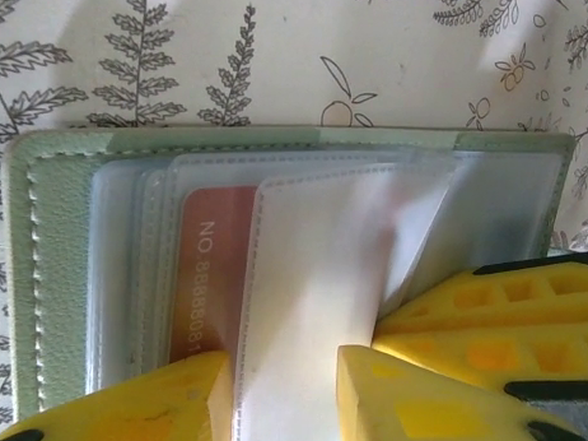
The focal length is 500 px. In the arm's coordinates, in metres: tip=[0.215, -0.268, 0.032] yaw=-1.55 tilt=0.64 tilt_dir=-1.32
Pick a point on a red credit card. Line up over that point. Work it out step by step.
Red credit card: at (215, 221)
Going straight down, the gripper lands at: (257, 348)
Gap right in the image ~ -0.007 m
Gap up in the image ~ 0.029 m
Image right, in the arm's axes = (cos(yaw), sin(yaw)) = (cos(-1.55), sin(-1.55)) = (0.021, -1.000)
Image up, in the arm's axes = (-sin(yaw), cos(yaw)) = (1.000, 0.021)
Move = gap right * image right + gap up * image up = -0.007 * (0.021, -1.000) + 0.029 * (1.000, 0.021) = (0.029, 0.008) m
Target = tip + move = (0.215, -0.268) + (0.029, 0.008) = (0.244, -0.260) m
Distance to move = sqrt(0.029**2 + 0.008**2) = 0.030 m
Lined up to begin with (within 0.02 m)? 0.030 >= 0.02, so no
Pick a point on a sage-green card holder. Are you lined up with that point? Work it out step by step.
Sage-green card holder: at (498, 209)
Going straight down, the gripper lands at: (257, 348)
Gap right in the image ~ 0.088 m
Gap up in the image ~ 0.009 m
Image right, in the arm's axes = (cos(yaw), sin(yaw)) = (cos(-1.55), sin(-1.55)) = (0.021, -1.000)
Image up, in the arm's axes = (-sin(yaw), cos(yaw)) = (1.000, 0.021)
Move = gap right * image right + gap up * image up = 0.088 * (0.021, -1.000) + 0.009 * (1.000, 0.021) = (0.011, -0.088) m
Target = tip + move = (0.215, -0.268) + (0.011, -0.088) = (0.226, -0.356) m
Distance to move = sqrt(0.011**2 + (-0.088)**2) = 0.089 m
Lined up (within 0.02 m)? 0.089 >= 0.02, so no
